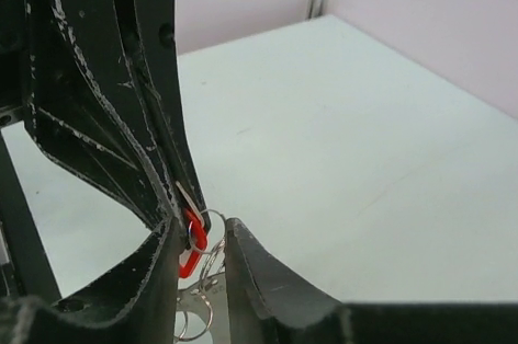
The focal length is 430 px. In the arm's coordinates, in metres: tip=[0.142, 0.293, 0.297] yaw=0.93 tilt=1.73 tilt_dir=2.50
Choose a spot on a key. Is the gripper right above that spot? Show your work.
Key: pixel (194, 238)
Going straight down, the gripper lands: below the picture
Error right in the picture: about -0.003 m
Error up in the picture: about 0.011 m
Picture right, in the arm's axes = (cos(yaw), sin(yaw)) = (cos(0.93), sin(0.93)) = (0.598, 0.802)
Picture up, in the arm's axes = (-sin(yaw), cos(yaw)) = (-0.802, 0.598)
Move = error right * picture right + error up * picture up = -0.003 * (0.598, 0.802) + 0.011 * (-0.802, 0.598) = (-0.011, 0.004) m
New position = tip + move = (0.142, 0.293) + (-0.011, 0.004) = (0.131, 0.297) m
Distance to move = sqrt((-0.011)^2 + 0.004^2) = 0.012 m
Lined up (within 0.02 m)? 0.012 < 0.02, so yes
